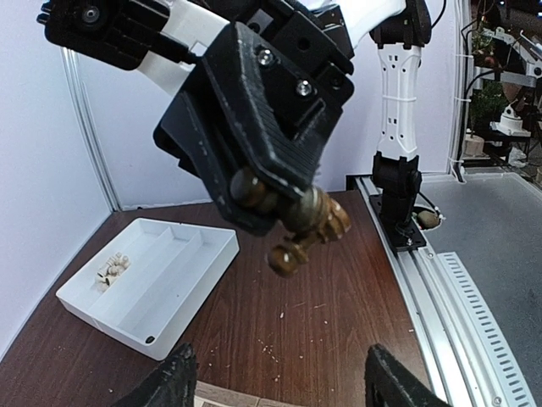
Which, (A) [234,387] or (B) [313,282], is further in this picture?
(B) [313,282]

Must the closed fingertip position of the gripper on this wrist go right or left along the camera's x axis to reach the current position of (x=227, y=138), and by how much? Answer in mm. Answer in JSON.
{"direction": "left", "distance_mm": 18}

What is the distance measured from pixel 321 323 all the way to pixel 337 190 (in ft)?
1.54

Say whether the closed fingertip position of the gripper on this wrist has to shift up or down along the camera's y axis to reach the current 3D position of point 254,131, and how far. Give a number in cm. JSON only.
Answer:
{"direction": "up", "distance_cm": 7.4}

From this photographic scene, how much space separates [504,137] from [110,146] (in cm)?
150.9

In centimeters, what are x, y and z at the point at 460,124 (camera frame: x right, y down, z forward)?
(47.6, -23.1, 62.3)

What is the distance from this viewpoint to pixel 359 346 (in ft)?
1.09

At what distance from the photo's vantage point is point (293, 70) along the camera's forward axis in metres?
0.11

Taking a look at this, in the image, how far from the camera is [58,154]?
0.57 m

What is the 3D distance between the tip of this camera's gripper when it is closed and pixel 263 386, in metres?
0.26

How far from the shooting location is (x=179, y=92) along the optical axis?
4.45 inches

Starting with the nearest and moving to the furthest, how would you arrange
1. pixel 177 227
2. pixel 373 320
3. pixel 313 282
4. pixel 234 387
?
pixel 234 387 → pixel 373 320 → pixel 313 282 → pixel 177 227

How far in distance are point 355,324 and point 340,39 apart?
34.3cm

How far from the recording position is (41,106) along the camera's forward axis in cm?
50.8

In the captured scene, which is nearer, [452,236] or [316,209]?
[316,209]

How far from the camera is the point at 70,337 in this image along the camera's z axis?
36.6 cm

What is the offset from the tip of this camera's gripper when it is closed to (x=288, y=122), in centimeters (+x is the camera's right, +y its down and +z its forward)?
(0.3, -9.1, 2.4)

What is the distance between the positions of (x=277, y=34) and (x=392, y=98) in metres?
0.36

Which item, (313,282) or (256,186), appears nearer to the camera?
(256,186)

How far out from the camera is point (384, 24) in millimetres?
351

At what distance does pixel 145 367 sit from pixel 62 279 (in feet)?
1.18

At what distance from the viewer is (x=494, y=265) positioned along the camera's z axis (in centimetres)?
39.7

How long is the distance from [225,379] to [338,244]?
0.31 meters

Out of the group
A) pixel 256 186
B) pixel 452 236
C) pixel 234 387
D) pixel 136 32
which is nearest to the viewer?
pixel 256 186

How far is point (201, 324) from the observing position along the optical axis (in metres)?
0.39

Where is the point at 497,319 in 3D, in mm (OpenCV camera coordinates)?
(316, 155, 310)

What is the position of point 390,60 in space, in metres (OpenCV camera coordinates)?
(0.177, -0.239, 0.385)
